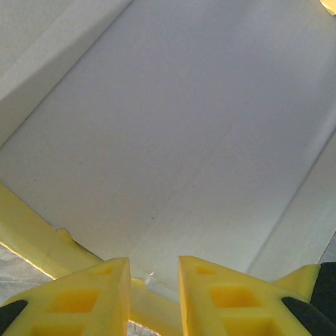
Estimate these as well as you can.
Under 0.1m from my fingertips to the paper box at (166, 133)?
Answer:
yes
